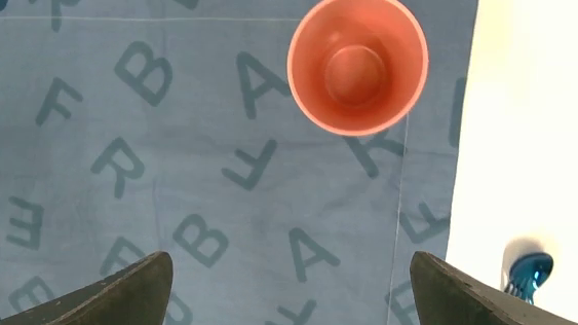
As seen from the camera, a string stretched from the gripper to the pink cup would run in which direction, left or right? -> right
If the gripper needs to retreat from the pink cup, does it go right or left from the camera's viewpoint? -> left
